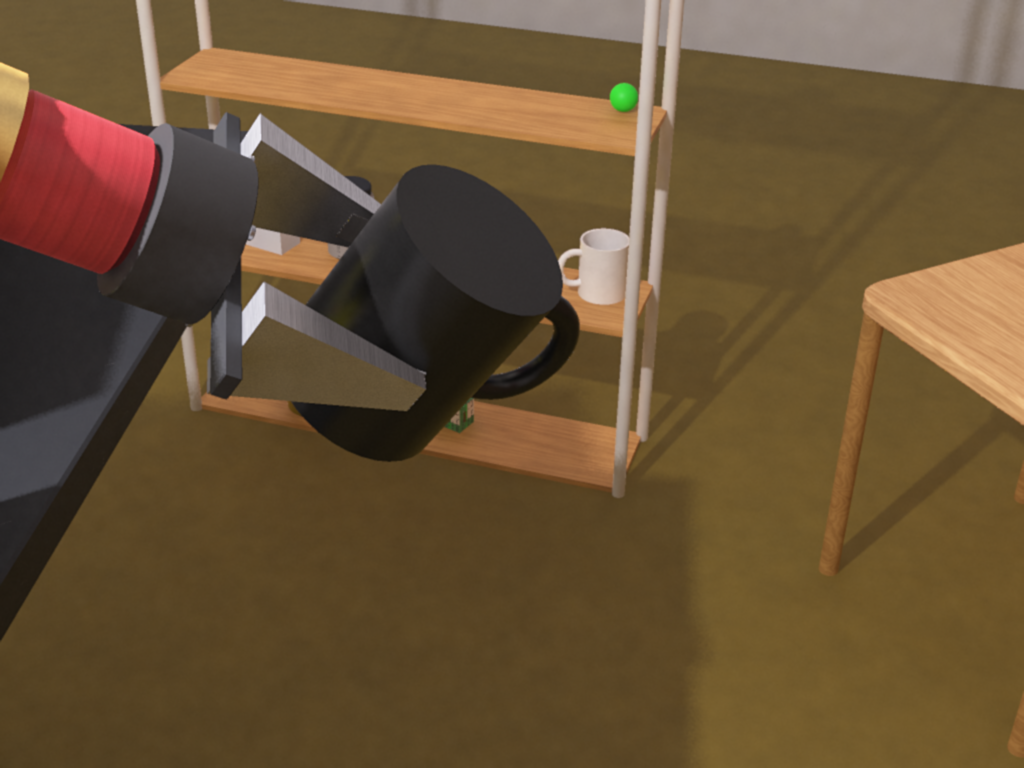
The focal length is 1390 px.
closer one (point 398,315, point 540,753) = point 398,315
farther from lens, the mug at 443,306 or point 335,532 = point 335,532
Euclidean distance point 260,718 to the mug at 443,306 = 1.42 m
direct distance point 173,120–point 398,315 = 3.10 m
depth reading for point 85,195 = 0.41 m
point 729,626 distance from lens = 1.91 m
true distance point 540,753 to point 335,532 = 0.52 m
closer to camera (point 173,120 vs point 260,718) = point 260,718
